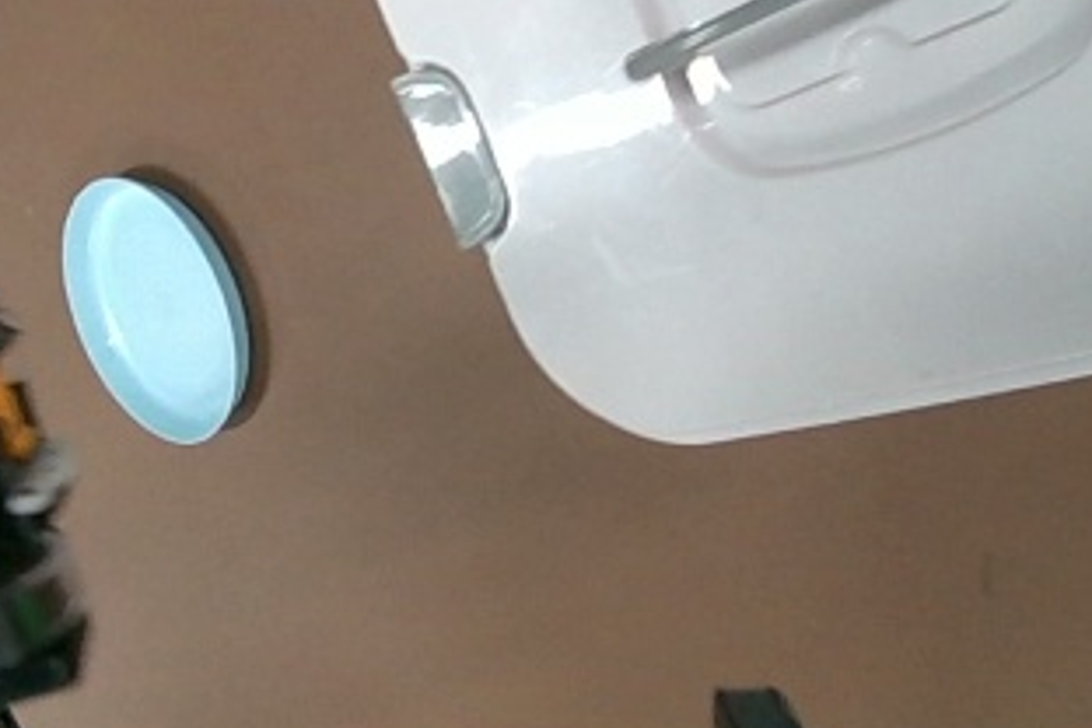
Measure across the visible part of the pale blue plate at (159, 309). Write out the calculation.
Actual size: about 18.6 cm
Edges: (102, 179), (212, 436)
Apparent size = sqrt((212 - 102)^2 + (436 - 179)^2) = 280 px
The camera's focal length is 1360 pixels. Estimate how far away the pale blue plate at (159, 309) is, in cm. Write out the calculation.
Distance from the camera = focal length * actual size / apparent size = 1360 * 18.6 / 280 = 90.3 cm
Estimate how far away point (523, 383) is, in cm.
70.3
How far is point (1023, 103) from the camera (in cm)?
33.5
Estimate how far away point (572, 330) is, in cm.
45.9
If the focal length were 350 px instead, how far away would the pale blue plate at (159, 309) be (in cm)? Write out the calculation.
Distance from the camera = focal length * actual size / apparent size = 350 * 18.6 / 280 = 23.3 cm
